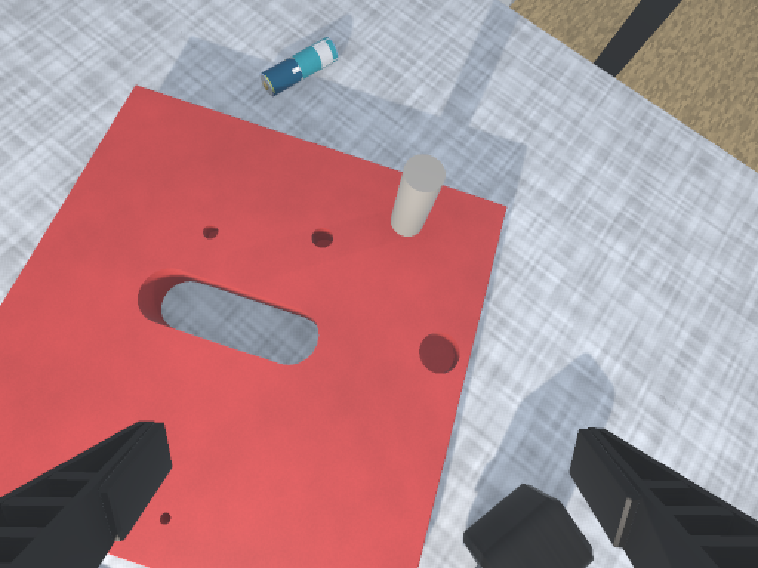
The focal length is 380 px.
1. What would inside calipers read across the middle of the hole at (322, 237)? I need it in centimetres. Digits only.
1.1
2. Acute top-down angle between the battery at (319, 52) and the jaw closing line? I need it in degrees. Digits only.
40
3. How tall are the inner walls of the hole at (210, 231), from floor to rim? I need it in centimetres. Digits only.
0.8
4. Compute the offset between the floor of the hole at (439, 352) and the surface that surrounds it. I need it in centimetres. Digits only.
1.0
